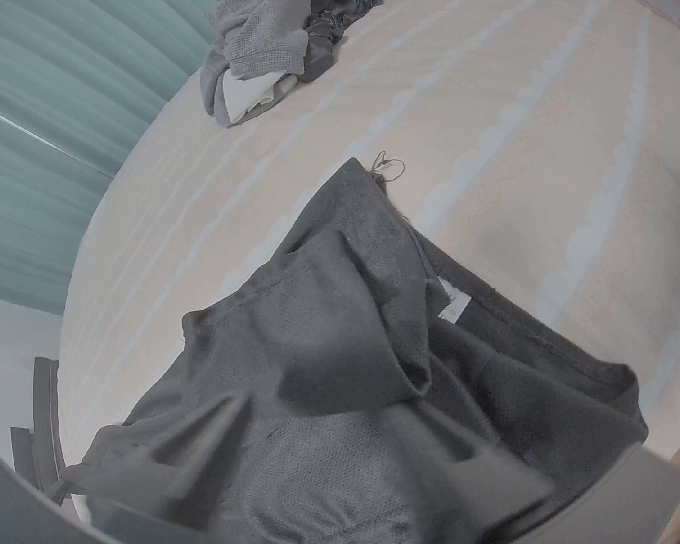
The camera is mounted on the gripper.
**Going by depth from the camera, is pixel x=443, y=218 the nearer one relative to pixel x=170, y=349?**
Yes.

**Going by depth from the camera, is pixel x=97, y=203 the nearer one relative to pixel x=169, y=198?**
No.

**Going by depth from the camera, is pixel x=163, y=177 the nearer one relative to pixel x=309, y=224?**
No.

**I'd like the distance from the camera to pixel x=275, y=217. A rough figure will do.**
About 176 millimetres.

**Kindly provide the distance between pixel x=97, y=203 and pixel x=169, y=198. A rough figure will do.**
About 1461 millimetres.

